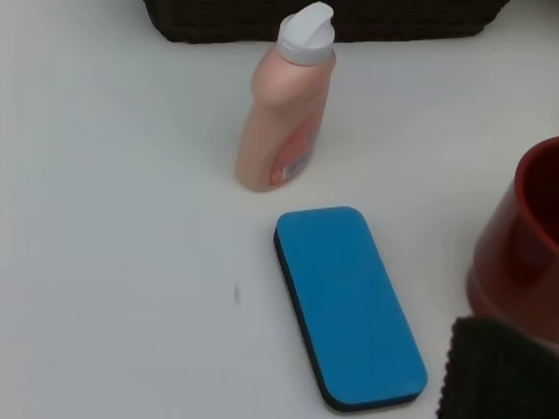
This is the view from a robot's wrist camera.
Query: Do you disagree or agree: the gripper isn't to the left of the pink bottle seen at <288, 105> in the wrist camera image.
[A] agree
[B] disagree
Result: B
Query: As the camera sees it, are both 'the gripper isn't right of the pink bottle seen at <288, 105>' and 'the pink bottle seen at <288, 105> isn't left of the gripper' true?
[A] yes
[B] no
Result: A
